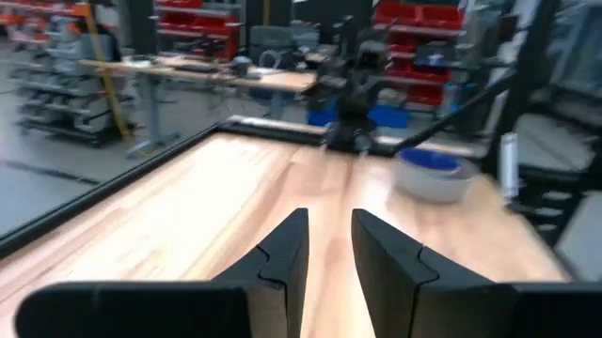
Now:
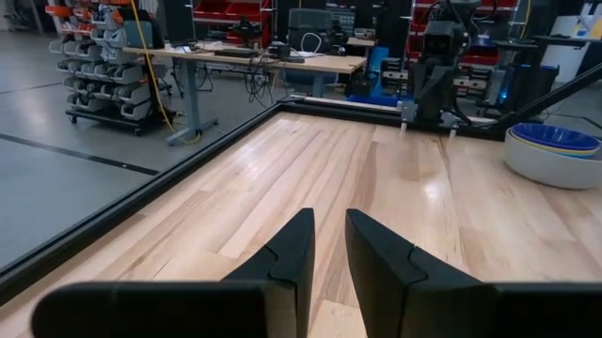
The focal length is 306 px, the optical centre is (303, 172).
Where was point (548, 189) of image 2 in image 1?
[422, 203]
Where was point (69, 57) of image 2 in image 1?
[21, 67]
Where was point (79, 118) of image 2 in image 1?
[31, 130]
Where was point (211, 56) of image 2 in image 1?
[169, 72]
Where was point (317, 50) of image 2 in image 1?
[276, 67]
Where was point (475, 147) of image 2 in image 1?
[379, 167]
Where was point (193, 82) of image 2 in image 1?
[154, 95]
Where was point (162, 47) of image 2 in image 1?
[120, 61]
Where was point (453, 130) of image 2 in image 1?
[363, 151]
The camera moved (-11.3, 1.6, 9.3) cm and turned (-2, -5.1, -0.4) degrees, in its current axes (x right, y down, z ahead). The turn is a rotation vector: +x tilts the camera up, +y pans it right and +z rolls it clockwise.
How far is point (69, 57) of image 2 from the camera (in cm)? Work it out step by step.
In image 1: (21, 67)
Lens distortion: small
Corrected for the turn = (21, 67) rotated by (2, 5.1, 0.4) degrees = (65, 61)
Disparity in x = 65 - 69 = -4 px, too small to triangulate
Depth by eye ≈ 328.3 cm
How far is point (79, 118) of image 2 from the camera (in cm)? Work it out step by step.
In image 1: (31, 130)
Lens distortion: small
Corrected for the turn = (31, 130) rotated by (2, 5.1, 0.4) degrees = (75, 121)
Disparity in x = 75 - 79 = -4 px, too small to triangulate
Depth by eye ≈ 366.9 cm
